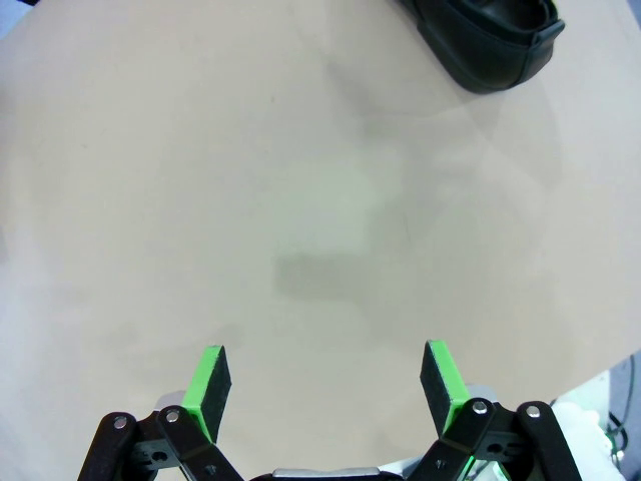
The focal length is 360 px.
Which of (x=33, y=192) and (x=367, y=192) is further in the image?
(x=33, y=192)

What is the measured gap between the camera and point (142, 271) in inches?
11.23

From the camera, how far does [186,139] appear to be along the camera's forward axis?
0.863 feet

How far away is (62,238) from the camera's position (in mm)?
287

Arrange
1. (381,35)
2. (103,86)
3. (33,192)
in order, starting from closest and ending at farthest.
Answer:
1. (381,35)
2. (103,86)
3. (33,192)

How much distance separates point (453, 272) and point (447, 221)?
0.039 metres

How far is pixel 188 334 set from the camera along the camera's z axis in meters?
0.292

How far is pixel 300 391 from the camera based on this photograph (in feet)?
0.963

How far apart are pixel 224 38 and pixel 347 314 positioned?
9.43 inches

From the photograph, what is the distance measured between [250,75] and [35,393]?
0.448 m

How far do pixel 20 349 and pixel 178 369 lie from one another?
0.237 m

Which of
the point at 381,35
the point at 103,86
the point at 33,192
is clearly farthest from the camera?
the point at 33,192

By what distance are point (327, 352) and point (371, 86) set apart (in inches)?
8.22

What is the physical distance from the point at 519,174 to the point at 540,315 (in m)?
0.120

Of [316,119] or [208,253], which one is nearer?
[316,119]

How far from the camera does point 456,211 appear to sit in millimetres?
258

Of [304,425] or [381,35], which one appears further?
[304,425]

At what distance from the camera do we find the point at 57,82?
26.1 centimetres

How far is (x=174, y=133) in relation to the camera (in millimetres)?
263

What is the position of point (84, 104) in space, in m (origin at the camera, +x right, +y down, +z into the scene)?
(-0.215, -0.131, 0.263)

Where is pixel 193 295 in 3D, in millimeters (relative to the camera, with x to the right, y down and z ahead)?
(-104, 39, 285)

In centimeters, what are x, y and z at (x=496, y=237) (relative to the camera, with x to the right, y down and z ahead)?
(13.7, -0.8, 25.8)

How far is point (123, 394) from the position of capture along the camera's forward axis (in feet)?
1.023
